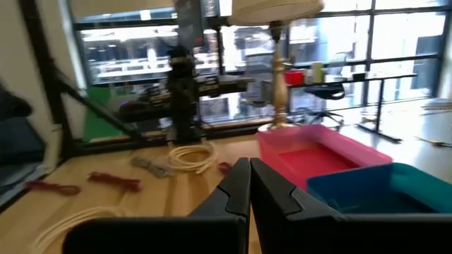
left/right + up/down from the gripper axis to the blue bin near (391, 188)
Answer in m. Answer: right: 0.264 metres; down: 0.178 metres
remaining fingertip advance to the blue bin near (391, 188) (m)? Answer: ~0.231 metres
